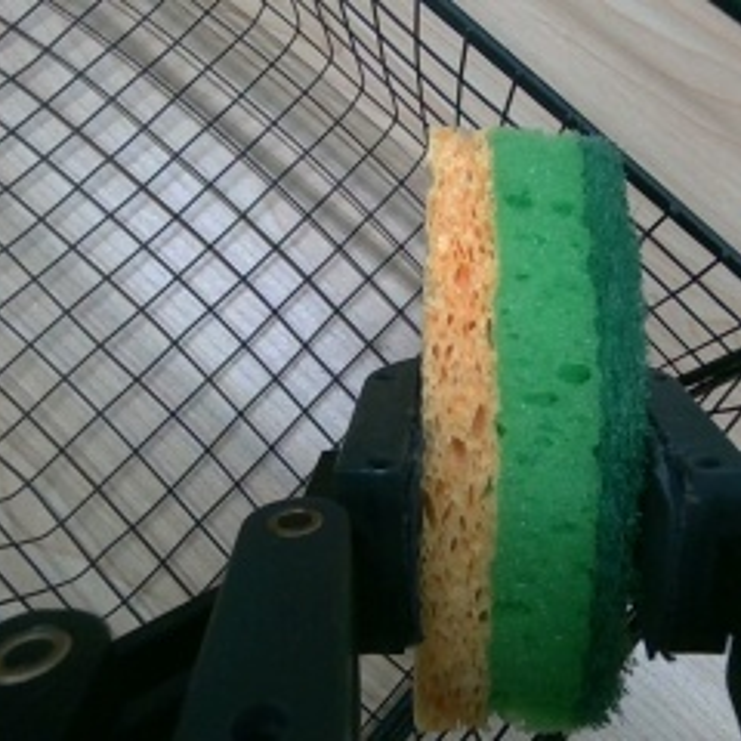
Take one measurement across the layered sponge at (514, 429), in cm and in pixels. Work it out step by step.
Real size ≈ 2.6 cm
Edges: (425, 428), (644, 432)
Size in the image = √((644 - 425)² + (432 - 428)²) = 219 px
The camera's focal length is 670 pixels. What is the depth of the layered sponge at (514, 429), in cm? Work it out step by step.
Depth = focal length · real size / size in the image = 670 · 2.6 / 219 = 8.0 cm
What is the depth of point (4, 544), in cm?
16.4
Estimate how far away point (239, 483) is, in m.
0.17
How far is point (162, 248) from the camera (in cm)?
18.5
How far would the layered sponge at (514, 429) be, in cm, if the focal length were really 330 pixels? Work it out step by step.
Depth = focal length · real size / size in the image = 330 · 2.6 / 219 = 3.9 cm
